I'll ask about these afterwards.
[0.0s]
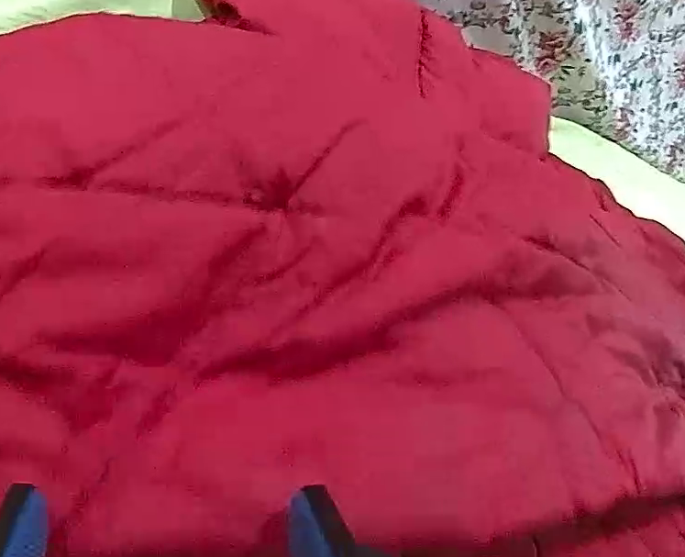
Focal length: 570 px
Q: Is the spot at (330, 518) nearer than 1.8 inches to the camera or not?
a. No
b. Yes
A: a
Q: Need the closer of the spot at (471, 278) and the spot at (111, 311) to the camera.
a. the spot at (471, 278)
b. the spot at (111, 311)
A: b
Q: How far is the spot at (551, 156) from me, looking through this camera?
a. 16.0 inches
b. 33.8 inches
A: a
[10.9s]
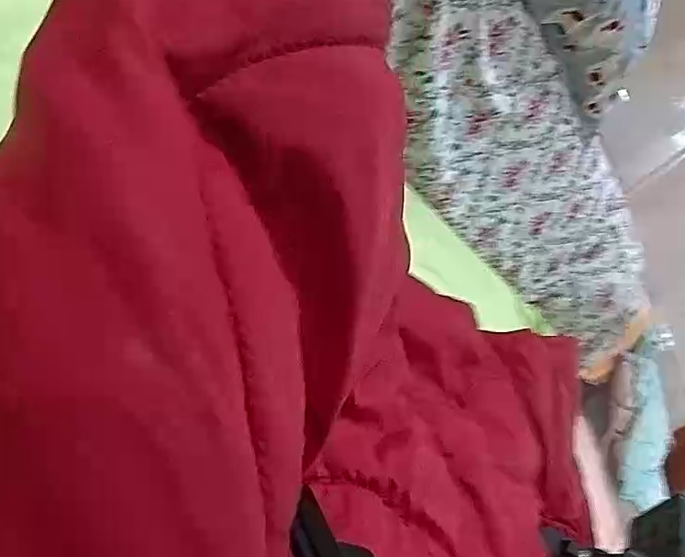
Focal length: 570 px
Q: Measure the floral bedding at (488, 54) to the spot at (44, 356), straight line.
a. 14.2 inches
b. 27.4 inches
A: b
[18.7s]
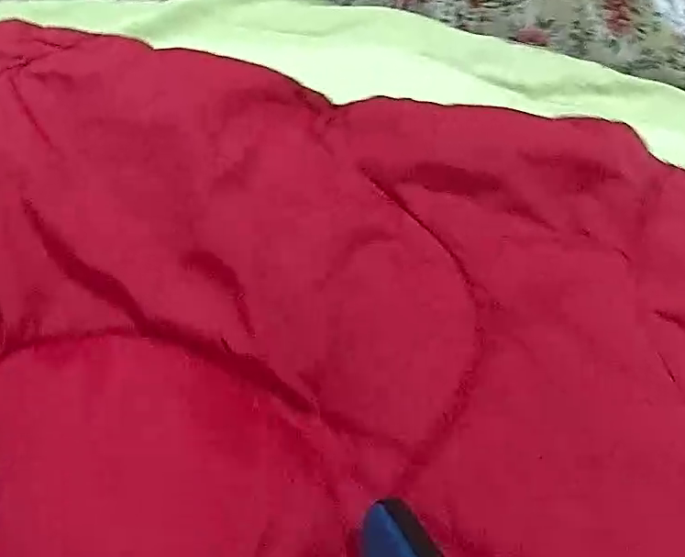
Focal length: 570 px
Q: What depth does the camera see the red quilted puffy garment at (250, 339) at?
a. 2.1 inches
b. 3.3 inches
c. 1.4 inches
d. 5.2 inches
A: d
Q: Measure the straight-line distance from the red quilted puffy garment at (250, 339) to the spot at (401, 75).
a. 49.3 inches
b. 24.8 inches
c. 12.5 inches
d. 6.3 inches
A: c
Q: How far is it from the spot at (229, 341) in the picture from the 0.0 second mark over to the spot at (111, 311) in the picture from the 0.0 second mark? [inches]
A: 1.2 inches
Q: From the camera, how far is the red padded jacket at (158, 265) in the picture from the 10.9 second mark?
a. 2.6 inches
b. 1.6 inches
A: a
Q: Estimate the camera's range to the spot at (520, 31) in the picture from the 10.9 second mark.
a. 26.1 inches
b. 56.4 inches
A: a
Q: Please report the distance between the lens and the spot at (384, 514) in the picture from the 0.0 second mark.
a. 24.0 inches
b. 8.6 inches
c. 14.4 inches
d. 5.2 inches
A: d
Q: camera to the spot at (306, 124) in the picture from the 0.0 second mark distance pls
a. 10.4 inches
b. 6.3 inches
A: b
